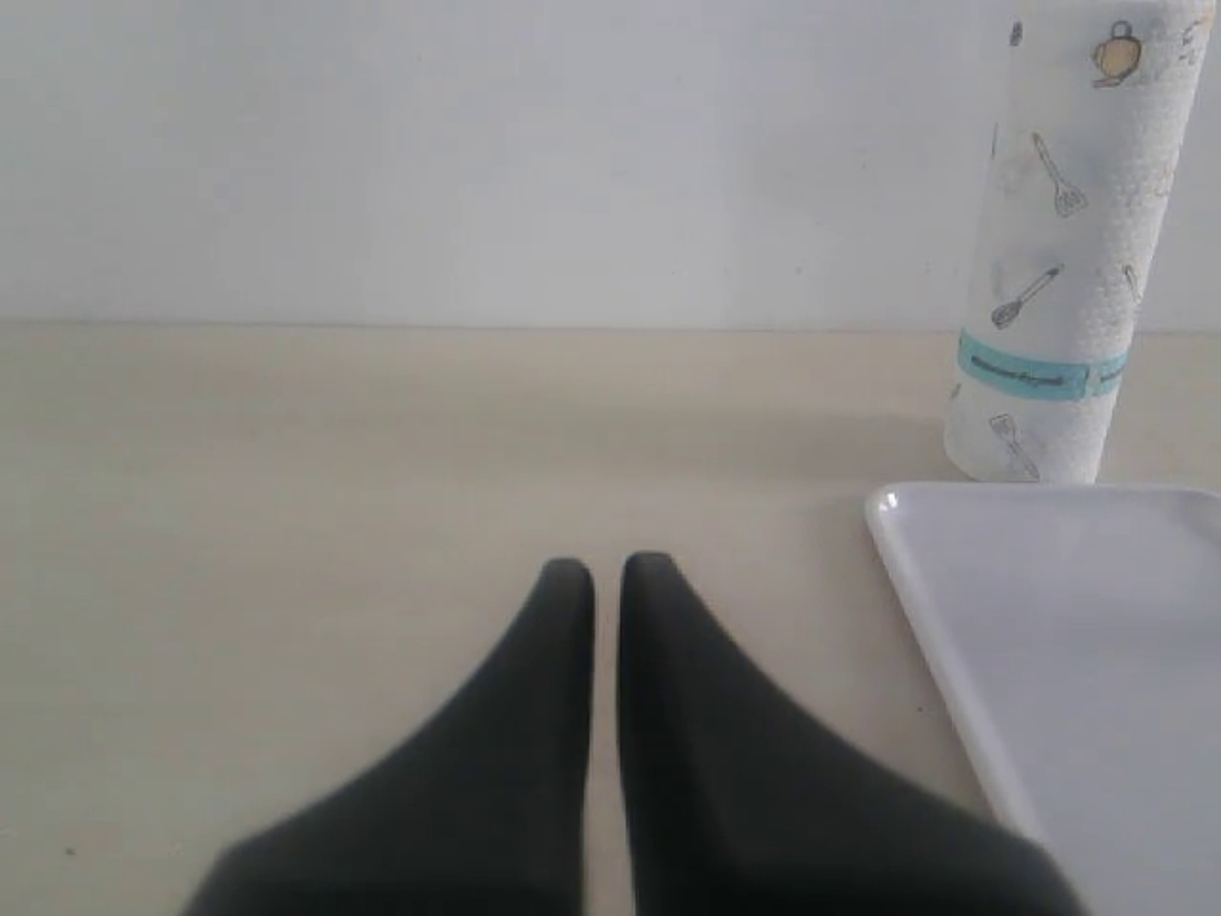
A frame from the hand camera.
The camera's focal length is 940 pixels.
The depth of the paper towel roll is 0.42 m.
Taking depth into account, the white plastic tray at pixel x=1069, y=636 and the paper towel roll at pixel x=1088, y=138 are 0.22 m apart.
